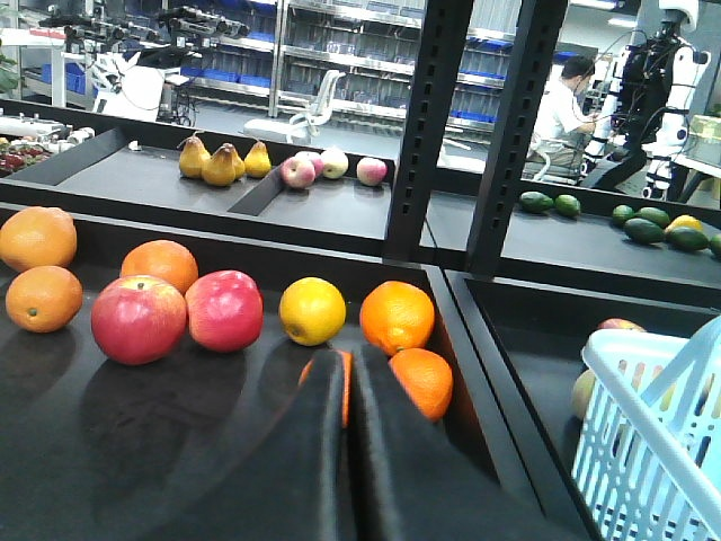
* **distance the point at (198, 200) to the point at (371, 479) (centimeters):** 118.8
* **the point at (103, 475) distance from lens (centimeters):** 45.8
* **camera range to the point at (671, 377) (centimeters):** 38.2
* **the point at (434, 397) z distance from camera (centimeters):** 55.5
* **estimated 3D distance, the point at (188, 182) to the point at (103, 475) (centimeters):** 96.1
